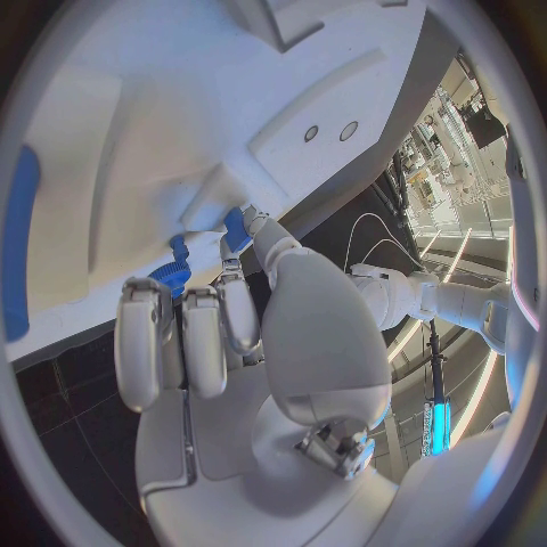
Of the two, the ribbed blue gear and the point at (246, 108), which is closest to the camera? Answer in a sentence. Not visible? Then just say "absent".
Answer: That would be the point at (246, 108).
